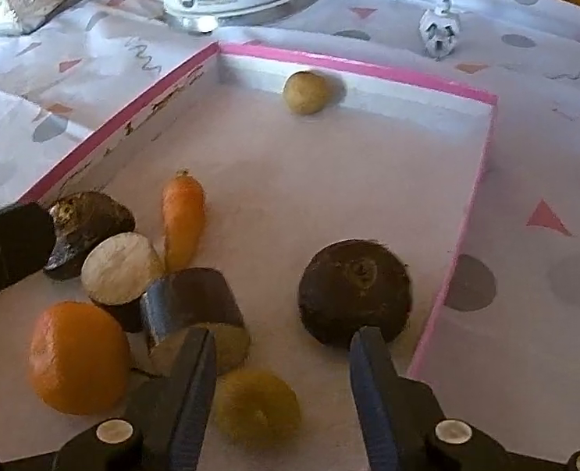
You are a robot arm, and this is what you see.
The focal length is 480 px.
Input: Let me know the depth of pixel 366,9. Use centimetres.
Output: Approximately 39.1 centimetres.
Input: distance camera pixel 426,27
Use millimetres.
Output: About 328 millimetres.
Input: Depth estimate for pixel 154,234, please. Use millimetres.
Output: Around 223 millimetres.
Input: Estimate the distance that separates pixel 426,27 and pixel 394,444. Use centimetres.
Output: 32.6 centimetres
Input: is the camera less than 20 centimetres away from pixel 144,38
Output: no
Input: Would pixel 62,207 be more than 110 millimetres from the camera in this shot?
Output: yes
